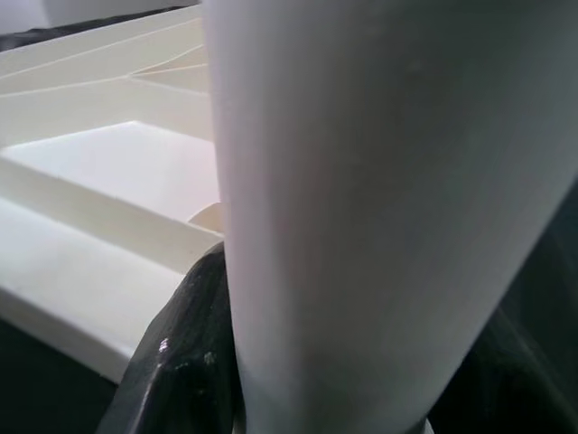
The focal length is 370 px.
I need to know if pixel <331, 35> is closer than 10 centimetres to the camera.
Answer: Yes.
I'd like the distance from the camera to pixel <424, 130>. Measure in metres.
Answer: ~0.046 metres.
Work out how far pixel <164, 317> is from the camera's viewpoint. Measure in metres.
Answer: ~0.061 metres.
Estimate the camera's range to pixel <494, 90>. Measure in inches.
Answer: ~1.7 inches.
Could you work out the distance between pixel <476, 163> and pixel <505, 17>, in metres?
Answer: ~0.017 metres.
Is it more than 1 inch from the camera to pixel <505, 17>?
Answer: Yes.
